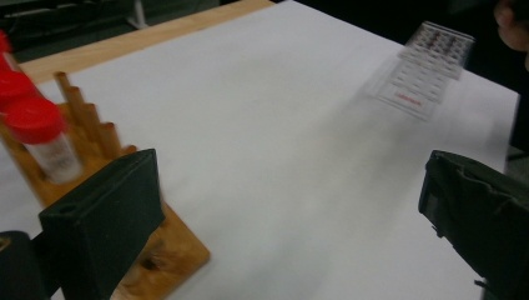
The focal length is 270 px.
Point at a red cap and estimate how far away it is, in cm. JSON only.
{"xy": [34, 120], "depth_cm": 12.2}
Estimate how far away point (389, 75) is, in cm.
46.1
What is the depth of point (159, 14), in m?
1.91
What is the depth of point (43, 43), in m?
1.46
